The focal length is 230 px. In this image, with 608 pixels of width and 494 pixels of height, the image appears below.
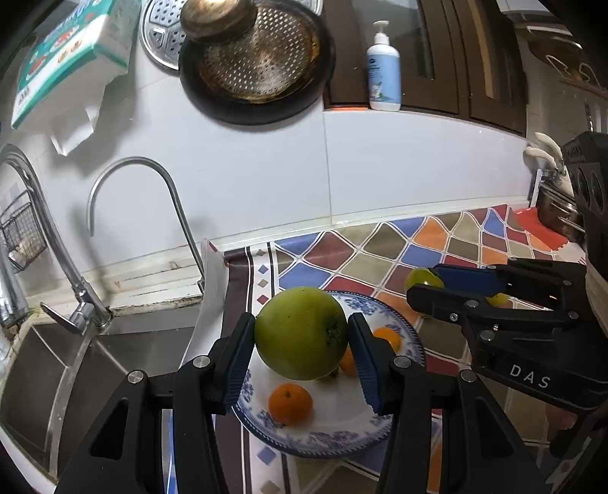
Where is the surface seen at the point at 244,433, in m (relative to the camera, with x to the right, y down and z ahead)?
(-0.056, 0.172, 0.177)

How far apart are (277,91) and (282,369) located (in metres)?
0.32

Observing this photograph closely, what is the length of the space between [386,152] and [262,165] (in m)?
0.22

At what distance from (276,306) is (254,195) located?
0.993 feet

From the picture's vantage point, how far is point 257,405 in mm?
197

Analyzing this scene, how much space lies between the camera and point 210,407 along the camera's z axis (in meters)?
0.06

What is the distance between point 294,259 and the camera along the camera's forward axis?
41.0 centimetres

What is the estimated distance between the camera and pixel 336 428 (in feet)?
0.57

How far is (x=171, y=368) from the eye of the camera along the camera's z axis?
26.9 centimetres

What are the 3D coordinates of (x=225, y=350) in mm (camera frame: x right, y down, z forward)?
(-30, 36, 84)

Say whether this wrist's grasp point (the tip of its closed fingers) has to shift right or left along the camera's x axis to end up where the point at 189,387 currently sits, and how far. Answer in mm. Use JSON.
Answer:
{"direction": "left", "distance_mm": 35}

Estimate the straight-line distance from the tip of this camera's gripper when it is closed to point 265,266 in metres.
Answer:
0.28

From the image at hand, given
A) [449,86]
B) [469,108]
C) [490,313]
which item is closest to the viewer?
[490,313]

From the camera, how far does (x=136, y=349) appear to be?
29.3cm

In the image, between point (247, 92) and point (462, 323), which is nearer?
point (462, 323)

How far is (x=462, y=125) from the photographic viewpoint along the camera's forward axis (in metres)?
0.34

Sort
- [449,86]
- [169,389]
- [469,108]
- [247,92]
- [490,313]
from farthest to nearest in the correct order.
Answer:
[469,108]
[449,86]
[247,92]
[490,313]
[169,389]

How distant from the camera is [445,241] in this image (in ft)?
1.36

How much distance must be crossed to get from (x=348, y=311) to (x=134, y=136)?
0.42 meters

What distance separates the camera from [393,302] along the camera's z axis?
0.31 metres

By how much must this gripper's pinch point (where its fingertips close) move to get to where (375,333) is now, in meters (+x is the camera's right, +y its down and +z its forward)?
(0.081, 0.047, 0.106)

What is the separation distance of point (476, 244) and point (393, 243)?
0.651 ft

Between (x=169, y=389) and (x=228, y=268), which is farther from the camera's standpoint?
(x=228, y=268)

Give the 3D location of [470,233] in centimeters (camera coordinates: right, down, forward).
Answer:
(38.2, -5.7, 42.6)

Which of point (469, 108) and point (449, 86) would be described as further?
point (469, 108)

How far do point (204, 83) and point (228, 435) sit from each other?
1.370 feet

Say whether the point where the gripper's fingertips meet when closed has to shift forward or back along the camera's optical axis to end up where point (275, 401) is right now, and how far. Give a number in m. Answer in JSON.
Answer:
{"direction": "forward", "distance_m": 0.048}
